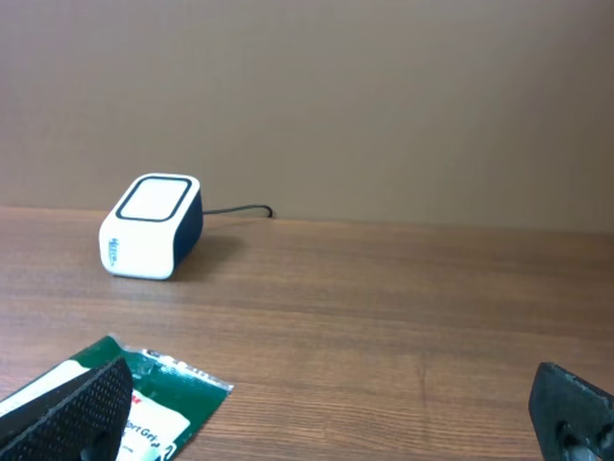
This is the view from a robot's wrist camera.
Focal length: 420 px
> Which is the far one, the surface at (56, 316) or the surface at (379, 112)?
The surface at (379, 112).
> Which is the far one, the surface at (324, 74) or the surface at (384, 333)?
The surface at (324, 74).
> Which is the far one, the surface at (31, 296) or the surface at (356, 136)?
The surface at (356, 136).
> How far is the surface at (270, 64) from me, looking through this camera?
55.1 cm.
